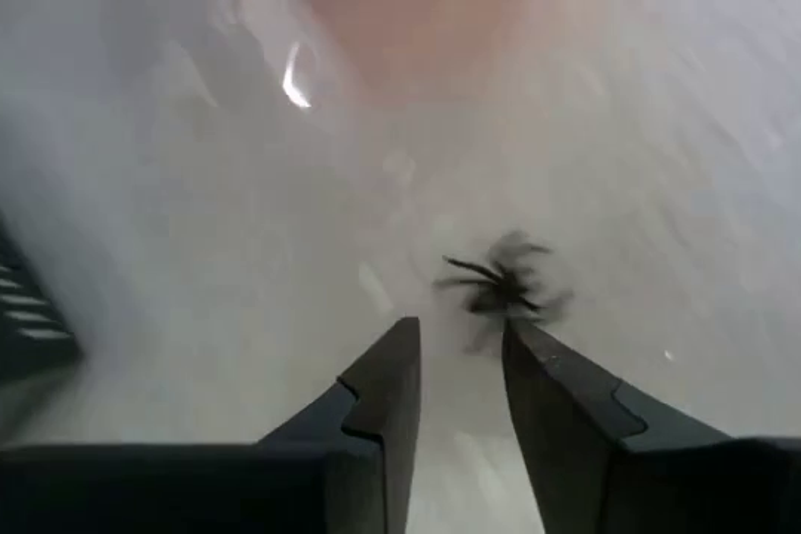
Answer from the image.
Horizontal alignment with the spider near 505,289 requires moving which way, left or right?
Looks like right.
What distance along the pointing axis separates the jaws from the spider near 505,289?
Approximately 22 mm.
